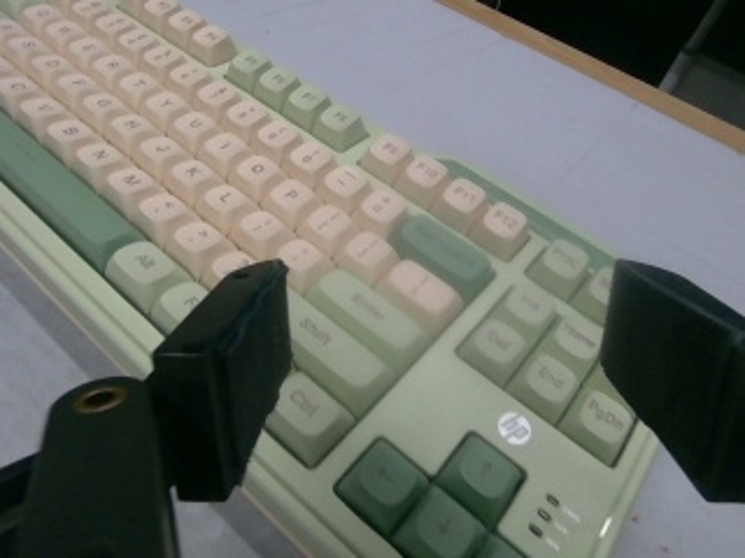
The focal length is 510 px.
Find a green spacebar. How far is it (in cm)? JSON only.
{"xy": [52, 191], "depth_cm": 17.1}
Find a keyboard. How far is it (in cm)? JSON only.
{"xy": [147, 156], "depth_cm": 19.0}
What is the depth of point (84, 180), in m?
0.184
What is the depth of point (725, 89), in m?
1.394
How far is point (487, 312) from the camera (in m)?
0.175
